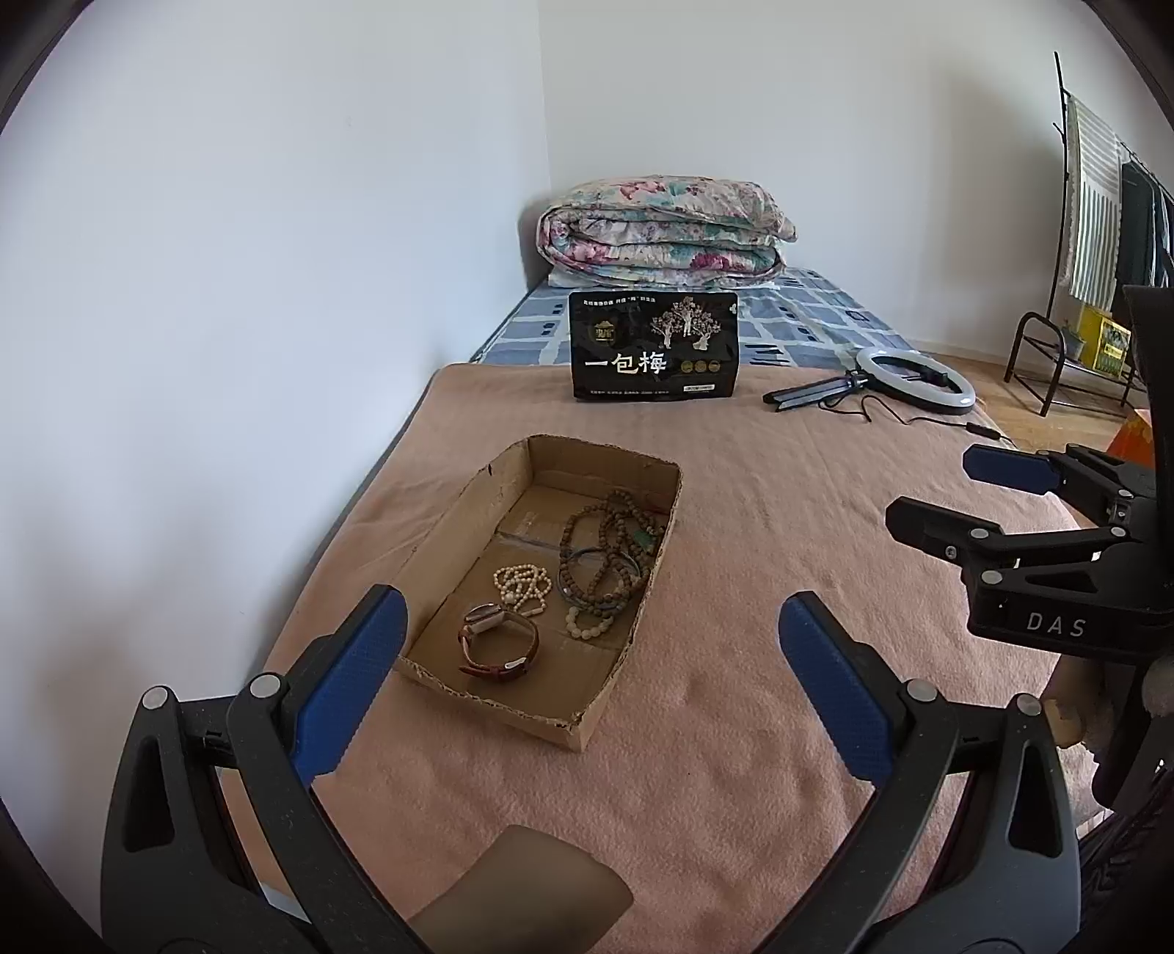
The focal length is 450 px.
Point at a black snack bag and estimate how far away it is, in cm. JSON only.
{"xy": [656, 346], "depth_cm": 60.1}
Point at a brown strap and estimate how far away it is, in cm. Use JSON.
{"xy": [500, 642], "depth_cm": 32.2}
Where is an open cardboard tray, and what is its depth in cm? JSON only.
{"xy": [468, 506], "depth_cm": 38.9}
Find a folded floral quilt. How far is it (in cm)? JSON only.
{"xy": [663, 231], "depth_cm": 113.3}
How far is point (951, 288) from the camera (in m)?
1.444
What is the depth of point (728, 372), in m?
0.613
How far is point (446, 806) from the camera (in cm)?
22.2
